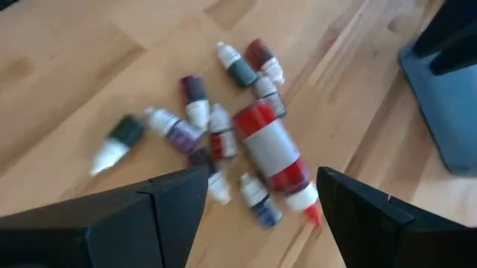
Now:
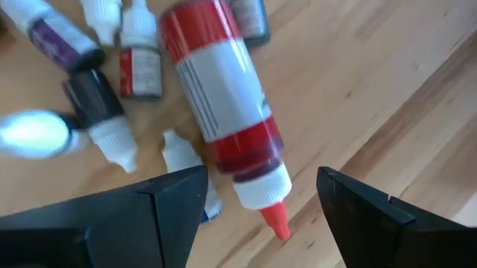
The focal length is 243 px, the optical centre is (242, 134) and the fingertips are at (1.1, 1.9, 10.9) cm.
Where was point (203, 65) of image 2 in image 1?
[261, 138]
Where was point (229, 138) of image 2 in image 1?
[279, 173]
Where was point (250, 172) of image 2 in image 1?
[293, 190]
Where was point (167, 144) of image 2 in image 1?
[245, 182]
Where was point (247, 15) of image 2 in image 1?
[274, 104]
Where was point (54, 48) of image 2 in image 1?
[181, 140]
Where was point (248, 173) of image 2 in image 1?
[292, 190]
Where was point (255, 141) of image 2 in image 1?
[293, 172]
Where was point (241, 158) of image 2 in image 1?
[287, 183]
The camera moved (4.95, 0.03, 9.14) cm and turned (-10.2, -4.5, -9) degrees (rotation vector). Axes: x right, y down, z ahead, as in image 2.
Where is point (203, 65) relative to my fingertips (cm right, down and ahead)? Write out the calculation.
In image 1: (261, 138)
Lens distortion: small
Without the rotation = (261, 138) rotated by (10.2, 4.5, 9) degrees = (283, 99)
Shift in x = 283 - 203 = 80 px
Pixels from centre = 283 - 242 = 41 px
Depth = (focal length * move right - pixels from centre * move ahead) / shift = (243 * 4.95 - 41 * 9.14) / 80 = (1202.85 - 374.74) / 80 = 828.11 / 80 = 10.4 cm
Right of the camera = (x - centre x) * depth / focal length = (203 - 242) * 10.4 / 243 = -1.7 cm
Down from the camera = (y - centre y) * depth / focal length = (65 - 134) * 10.4 / 243 = -3.0 cm
From the fingertips = (right, down, depth) - fingertips = (-1.7, -3.0, 10.4) - (1.1, 1.9, 10.9) = (-2.8, -4.9, -0.5) cm
Between the fingers? no
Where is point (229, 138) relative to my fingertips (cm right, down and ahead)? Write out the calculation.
In image 1: (279, 173)
Lens distortion: small
Without the rotation = (279, 173) rotated by (10.2, 4.5, 9) degrees = (295, 137)
Shift in x = 295 - 229 = 66 px
Pixels from centre = 295 - 242 = 53 px
Depth = (focal length * move right - pixels from centre * move ahead) / shift = (243 * 4.95 - 53 * 9.14) / 66 = (1202.85 - 484.42) / 66 = 718.43 / 66 = 10.9 cm
Right of the camera = (x - centre x) * depth / focal length = (229 - 242) * 10.9 / 243 = -0.6 cm
Down from the camera = (y - centre y) * depth / focal length = (138 - 134) * 10.9 / 243 = 0.2 cm
From the fingertips = (right, down, depth) - fingertips = (-0.6, 0.2, 10.9) - (1.1, 1.9, 10.9) = (-1.7, -1.7, 0.0) cm
Between the fingers? maybe
